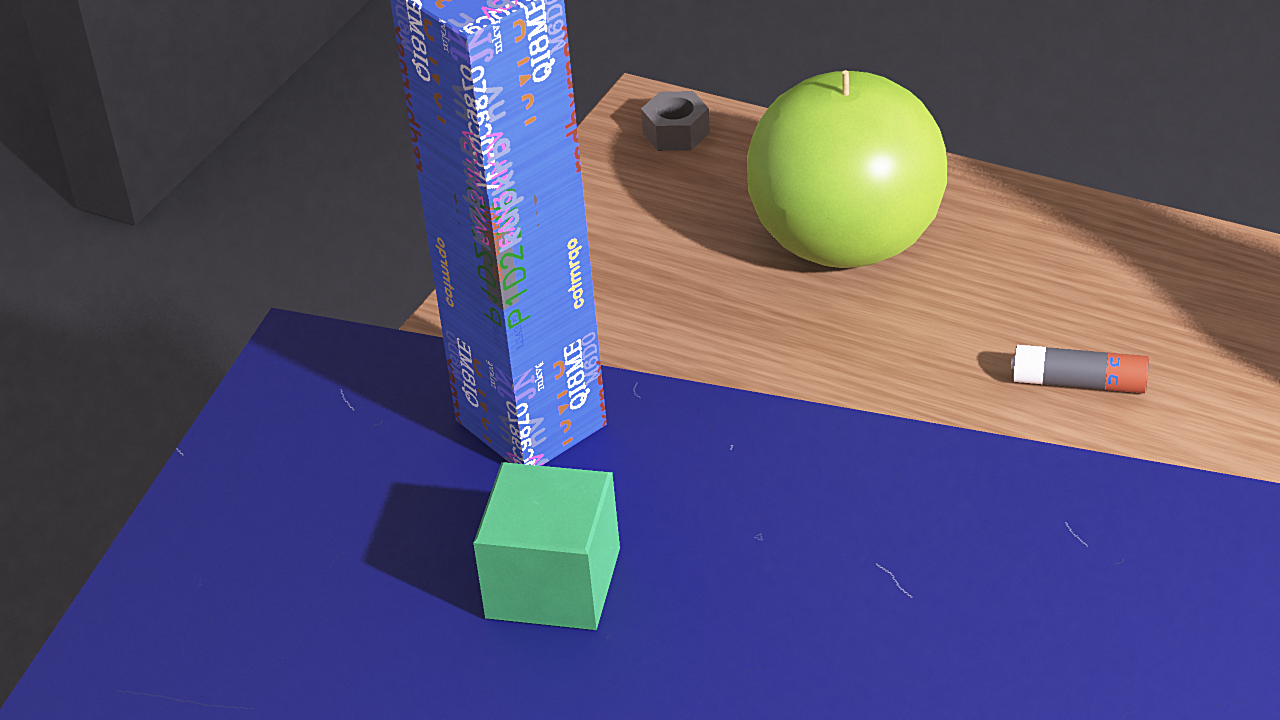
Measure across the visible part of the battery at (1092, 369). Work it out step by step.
Physical size ~ 5.1 cm
Edge pixels: (1011, 362), (1147, 374)
Size in pixels = sqrt((1147 - 1011)**2 + (374 - 362)**2) = 137 px
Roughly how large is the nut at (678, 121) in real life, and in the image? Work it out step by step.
Physical size ~ 2.9 cm
Edge pixels: (642, 121), (708, 121)
Size in pixels = 708 - 642 = 66 px
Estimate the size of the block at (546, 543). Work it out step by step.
Physical size ~ 5.5 cm
Edge pixels: (539, 623), (554, 467)
Size in pixels = sqrt((554 - 539)**2 + (623 - 467)**2) = 157 px
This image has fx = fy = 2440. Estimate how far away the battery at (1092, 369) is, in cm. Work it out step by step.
Distance from the camera = focal length * physical size / size in pixels = 2440 * 5.1 / 137 = 90.8 cm
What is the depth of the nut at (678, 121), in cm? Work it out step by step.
Distance from the camera = focal length * physical size / size in pixels = 2440 * 2.9 / 66 = 107.2 cm
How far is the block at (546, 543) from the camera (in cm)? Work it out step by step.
Distance from the camera = focal length * physical size / size in pixels = 2440 * 5.5 / 157 = 85.5 cm
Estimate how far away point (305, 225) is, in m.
2.187
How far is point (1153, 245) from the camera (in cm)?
99.1
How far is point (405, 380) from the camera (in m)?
0.957
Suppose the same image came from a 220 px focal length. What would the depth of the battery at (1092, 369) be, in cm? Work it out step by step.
Distance from the camera = focal length * physical size / size in pixels = 220 * 5.1 / 137 = 8.2 cm
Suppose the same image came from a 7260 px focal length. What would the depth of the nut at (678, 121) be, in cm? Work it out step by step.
Distance from the camera = focal length * physical size / size in pixels = 7260 * 2.9 / 66 = 319.0 cm
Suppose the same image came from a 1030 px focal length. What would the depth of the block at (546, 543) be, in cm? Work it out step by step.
Distance from the camera = focal length * physical size / size in pixels = 1030 * 5.5 / 157 = 36.1 cm
